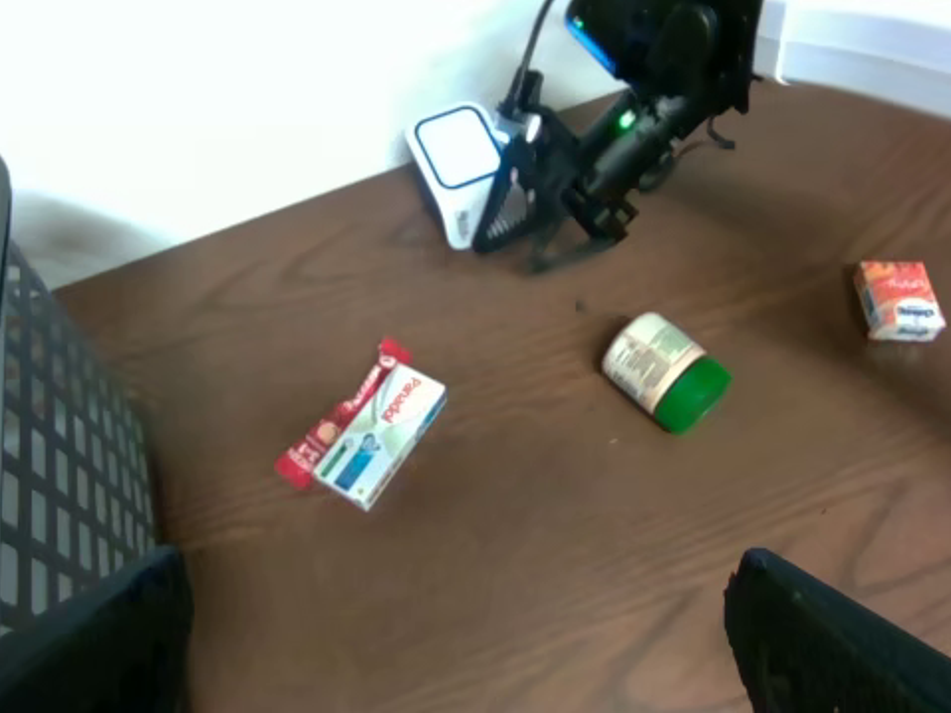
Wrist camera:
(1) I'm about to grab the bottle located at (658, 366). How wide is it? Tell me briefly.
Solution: The physical width of the bottle located at (658, 366) comes out to 90 mm.
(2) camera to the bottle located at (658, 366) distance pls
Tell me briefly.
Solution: Looking through the camera, the bottle located at (658, 366) is about 510 mm away.
